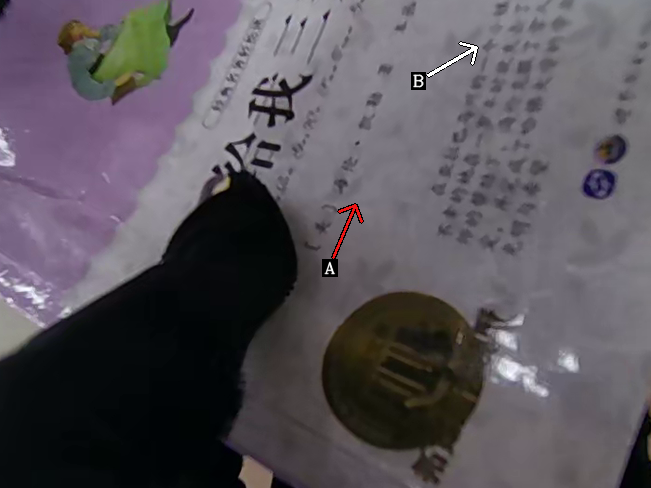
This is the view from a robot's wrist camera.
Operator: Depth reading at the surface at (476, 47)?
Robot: 10.5 cm
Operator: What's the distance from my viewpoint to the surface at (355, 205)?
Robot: 10.6 cm
